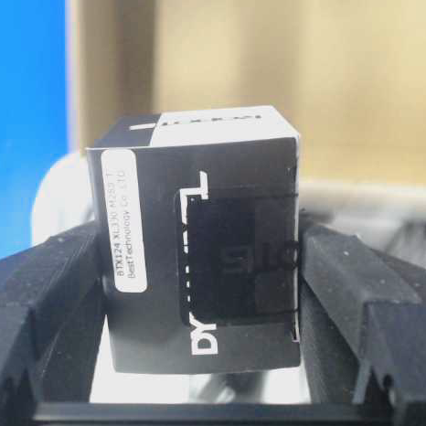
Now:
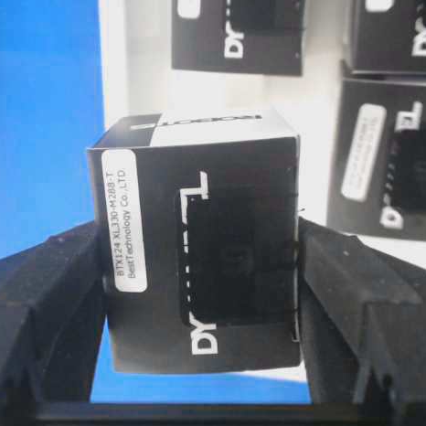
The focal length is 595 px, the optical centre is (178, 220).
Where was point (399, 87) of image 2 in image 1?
hidden
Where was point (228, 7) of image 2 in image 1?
hidden
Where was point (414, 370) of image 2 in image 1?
on the gripper
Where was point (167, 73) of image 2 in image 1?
hidden
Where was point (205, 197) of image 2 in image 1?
moved
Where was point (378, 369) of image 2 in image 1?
on the gripper
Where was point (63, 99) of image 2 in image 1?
hidden
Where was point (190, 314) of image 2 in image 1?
moved
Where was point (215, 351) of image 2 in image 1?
moved
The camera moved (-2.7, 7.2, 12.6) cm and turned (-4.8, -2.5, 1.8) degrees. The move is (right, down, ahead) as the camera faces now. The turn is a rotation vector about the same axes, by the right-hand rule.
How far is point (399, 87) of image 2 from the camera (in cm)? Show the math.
Match in image 1: hidden, so can't triangulate
Depth by eye ≈ 20.0 cm
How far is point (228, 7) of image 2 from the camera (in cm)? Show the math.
Match in image 1: hidden, so can't triangulate
Depth by eye ≈ 20.8 cm
